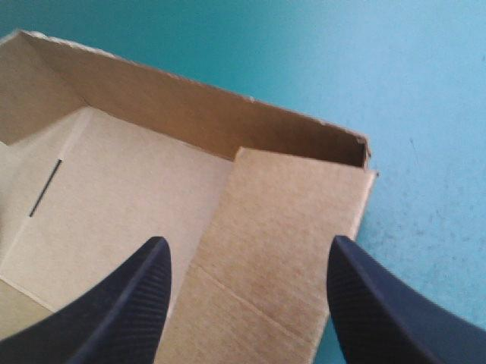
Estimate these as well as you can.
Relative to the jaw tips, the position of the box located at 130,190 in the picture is higher.
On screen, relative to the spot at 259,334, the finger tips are higher.
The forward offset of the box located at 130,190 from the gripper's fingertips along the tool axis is 207 millimeters.
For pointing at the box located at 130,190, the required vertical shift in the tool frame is down.
